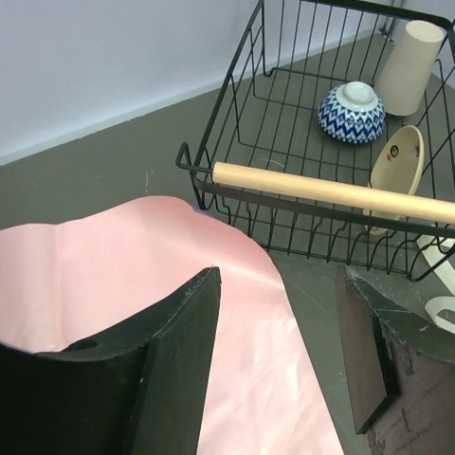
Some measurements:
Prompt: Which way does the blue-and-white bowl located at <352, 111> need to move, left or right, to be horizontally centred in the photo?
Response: Left.

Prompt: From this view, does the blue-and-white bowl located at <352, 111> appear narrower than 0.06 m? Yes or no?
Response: No.

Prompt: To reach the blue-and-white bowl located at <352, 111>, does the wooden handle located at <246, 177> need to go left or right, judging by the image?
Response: Right.

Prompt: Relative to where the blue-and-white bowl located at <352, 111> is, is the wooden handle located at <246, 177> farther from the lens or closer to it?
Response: Closer.

